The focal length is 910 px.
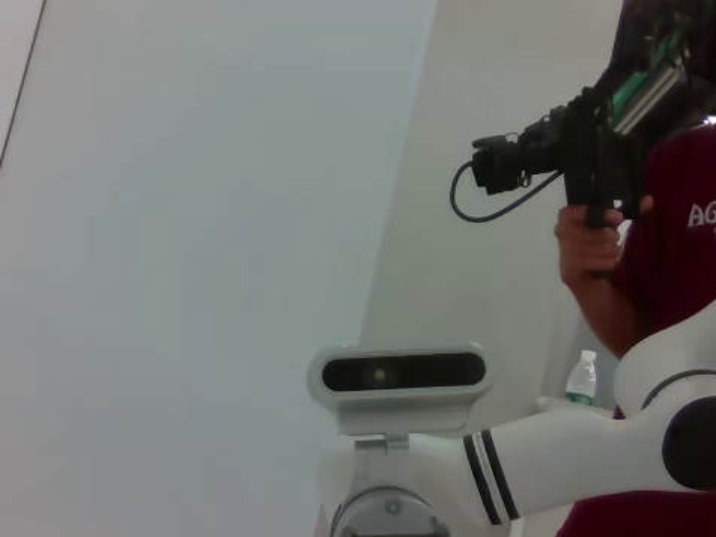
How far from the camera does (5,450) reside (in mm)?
847

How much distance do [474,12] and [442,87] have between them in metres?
0.18

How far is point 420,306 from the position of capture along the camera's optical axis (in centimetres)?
195.7

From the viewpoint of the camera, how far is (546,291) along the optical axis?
6.582ft

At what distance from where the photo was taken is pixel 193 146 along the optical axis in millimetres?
919

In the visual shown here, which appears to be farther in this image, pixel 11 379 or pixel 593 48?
pixel 593 48

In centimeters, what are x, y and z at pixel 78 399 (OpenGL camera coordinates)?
(-26.8, -12.6, -86.6)

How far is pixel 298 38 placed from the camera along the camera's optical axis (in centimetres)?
94.8

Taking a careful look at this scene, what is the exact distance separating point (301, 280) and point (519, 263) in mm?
1152

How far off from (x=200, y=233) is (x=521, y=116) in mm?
1277

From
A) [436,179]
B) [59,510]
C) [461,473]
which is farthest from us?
[436,179]

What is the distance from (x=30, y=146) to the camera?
2.945ft

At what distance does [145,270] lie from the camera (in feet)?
2.93

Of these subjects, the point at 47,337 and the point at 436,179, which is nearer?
the point at 47,337

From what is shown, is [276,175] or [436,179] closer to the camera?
[276,175]

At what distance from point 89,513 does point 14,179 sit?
33.3 centimetres

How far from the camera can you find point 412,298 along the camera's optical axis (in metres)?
1.96

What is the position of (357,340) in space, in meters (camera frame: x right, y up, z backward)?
(-0.001, -0.073, -0.922)

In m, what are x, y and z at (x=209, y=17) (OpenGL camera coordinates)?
(-0.152, 0.257, -0.941)

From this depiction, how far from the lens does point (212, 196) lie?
0.91 metres

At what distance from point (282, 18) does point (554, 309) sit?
120.3cm

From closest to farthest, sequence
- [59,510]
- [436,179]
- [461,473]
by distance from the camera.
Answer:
1. [461,473]
2. [59,510]
3. [436,179]
